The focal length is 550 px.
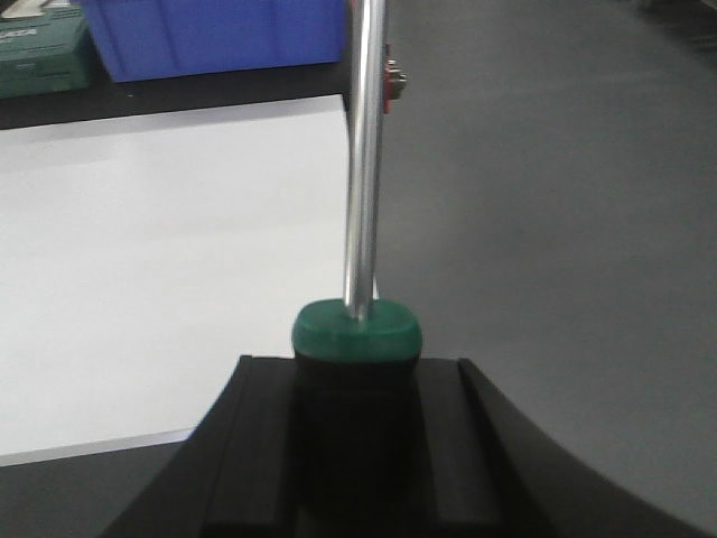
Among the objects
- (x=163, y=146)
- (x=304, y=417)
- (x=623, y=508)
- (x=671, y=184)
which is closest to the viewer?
(x=623, y=508)

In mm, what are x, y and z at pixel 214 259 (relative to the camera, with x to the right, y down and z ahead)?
(-195, 15, 760)

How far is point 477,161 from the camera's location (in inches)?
86.20

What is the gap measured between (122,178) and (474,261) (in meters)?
1.172

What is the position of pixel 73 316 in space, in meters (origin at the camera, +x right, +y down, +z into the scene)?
(-0.352, 0.085, 0.694)

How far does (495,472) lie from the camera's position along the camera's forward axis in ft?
0.267

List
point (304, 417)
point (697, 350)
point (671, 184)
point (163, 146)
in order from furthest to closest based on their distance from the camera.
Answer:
point (671, 184) → point (697, 350) → point (163, 146) → point (304, 417)

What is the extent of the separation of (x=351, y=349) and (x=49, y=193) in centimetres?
92.8

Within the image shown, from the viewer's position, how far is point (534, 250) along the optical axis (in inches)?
71.35

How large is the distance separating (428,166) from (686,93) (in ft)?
4.212

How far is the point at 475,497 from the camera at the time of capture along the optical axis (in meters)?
0.079

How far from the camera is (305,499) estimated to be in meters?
0.098

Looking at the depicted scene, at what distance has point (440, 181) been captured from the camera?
2116 millimetres

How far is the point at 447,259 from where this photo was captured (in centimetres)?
180.3

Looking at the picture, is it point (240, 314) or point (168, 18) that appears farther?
point (168, 18)

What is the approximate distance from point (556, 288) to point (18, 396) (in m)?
1.450

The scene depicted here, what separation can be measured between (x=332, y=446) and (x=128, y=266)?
72.3 centimetres

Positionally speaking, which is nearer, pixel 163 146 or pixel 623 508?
pixel 623 508

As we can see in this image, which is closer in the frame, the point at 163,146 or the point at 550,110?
the point at 163,146

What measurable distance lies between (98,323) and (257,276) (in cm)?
19.9

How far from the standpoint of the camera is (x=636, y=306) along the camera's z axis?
1620mm

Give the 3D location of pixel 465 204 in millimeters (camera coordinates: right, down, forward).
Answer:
(388, -159, 2002)

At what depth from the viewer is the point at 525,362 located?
59.06 inches
